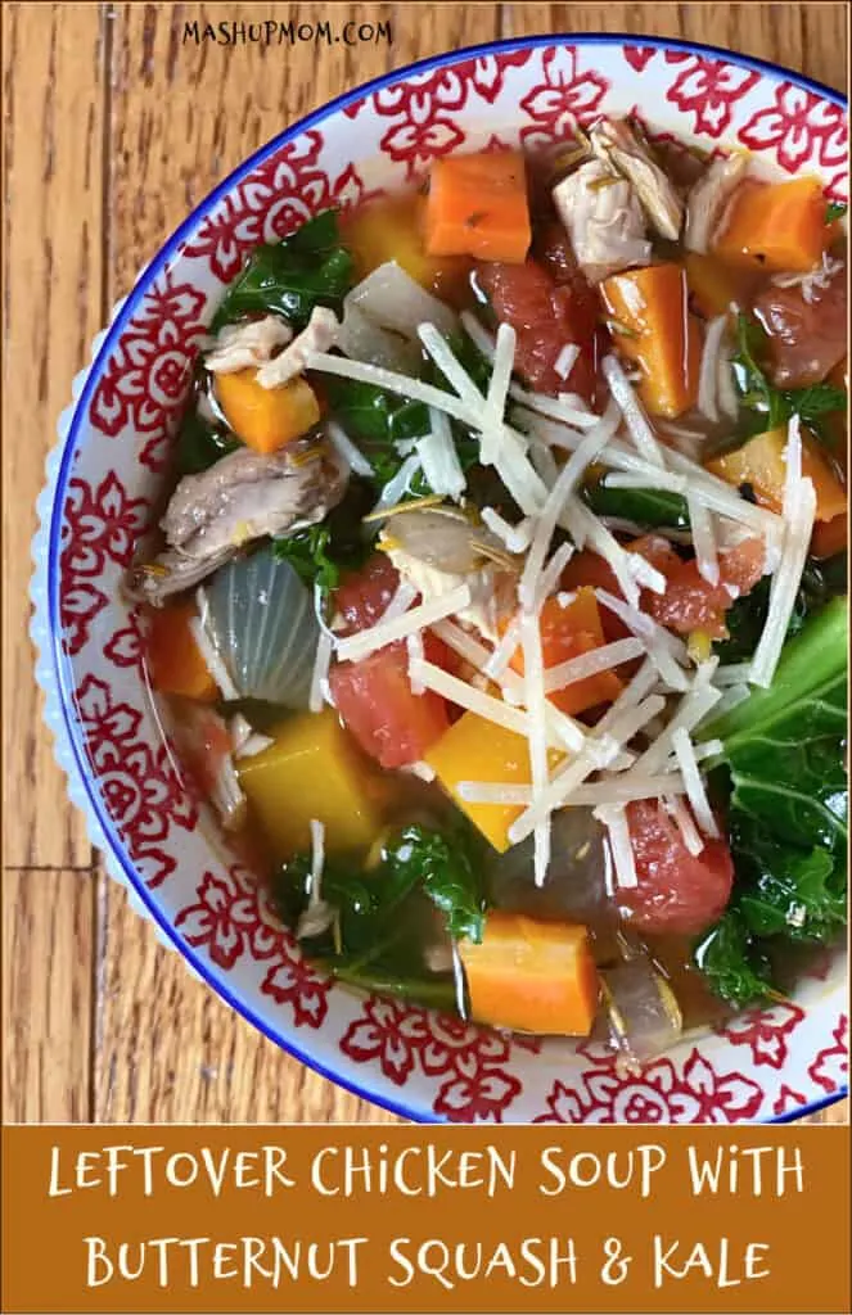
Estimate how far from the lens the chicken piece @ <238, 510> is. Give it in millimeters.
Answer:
roughly 240 mm
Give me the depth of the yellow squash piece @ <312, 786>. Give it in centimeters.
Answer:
roughly 24.8 cm
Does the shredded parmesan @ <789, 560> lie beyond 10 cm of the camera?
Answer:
yep
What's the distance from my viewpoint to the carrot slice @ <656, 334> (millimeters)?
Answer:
roughly 244 mm
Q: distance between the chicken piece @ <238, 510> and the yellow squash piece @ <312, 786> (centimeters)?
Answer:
roughly 4.0 cm
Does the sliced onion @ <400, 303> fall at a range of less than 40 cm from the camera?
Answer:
yep
